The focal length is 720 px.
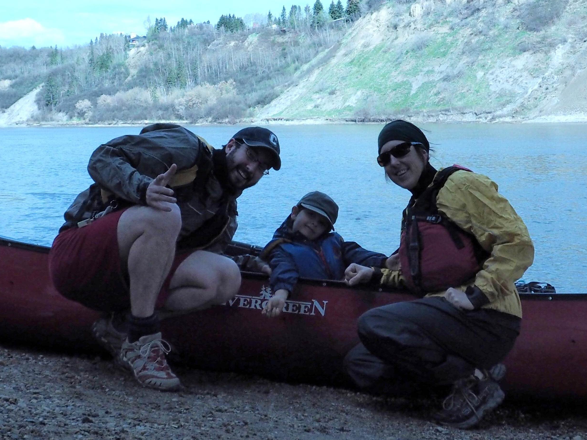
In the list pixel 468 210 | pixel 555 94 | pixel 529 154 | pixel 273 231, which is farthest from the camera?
pixel 555 94

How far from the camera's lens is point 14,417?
2035 millimetres

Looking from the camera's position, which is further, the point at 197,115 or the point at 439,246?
the point at 197,115

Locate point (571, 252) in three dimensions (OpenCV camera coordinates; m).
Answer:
(3.22, 0.38, 8.40)

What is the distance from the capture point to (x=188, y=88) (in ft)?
198

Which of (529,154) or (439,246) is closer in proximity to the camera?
(439,246)

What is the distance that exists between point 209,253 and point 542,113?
1503 inches

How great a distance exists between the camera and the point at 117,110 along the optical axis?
53243 millimetres

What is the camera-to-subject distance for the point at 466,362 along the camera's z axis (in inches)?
102

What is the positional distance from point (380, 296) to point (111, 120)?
161 feet

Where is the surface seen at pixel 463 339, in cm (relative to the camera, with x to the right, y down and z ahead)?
(59, 42, 252)

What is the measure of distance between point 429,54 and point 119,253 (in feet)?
164

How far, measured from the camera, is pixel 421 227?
2588mm

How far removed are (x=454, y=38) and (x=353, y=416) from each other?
51.5 metres

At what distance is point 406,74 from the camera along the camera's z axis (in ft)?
156

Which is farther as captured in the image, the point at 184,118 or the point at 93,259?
the point at 184,118

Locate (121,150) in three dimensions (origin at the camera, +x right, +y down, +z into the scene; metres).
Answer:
(-0.63, -0.25, 2.62)

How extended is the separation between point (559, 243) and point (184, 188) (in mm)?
7068

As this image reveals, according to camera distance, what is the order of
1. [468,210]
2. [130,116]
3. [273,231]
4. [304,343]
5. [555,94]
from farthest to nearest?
1. [130,116]
2. [555,94]
3. [273,231]
4. [304,343]
5. [468,210]

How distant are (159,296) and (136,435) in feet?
2.74

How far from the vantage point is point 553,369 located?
2.85 m

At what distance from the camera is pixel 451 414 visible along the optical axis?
266 cm

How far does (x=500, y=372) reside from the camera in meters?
2.72
